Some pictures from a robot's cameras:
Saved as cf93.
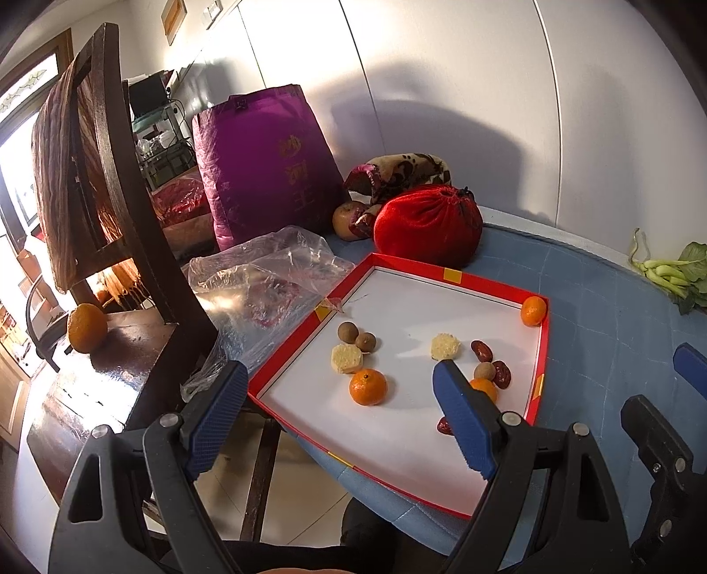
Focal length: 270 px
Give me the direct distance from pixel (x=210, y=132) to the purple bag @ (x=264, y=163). 108 mm
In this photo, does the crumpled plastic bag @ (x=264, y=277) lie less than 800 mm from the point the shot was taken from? yep
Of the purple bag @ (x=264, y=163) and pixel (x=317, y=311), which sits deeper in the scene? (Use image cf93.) the purple bag @ (x=264, y=163)
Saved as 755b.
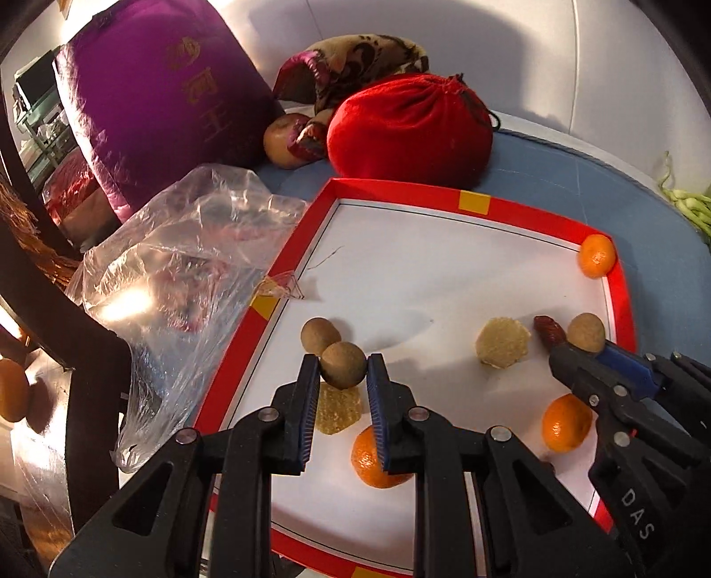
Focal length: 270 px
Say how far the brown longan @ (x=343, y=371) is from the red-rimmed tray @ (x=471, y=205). 167 mm
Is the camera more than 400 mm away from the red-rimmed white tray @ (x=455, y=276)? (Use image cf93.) nope
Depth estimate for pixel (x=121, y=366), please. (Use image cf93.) 280 mm
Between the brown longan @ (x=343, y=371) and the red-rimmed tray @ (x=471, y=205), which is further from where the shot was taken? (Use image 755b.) the red-rimmed tray
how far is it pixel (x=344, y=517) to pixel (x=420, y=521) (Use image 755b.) 102 mm
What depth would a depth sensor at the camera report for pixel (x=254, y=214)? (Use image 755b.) 222 mm
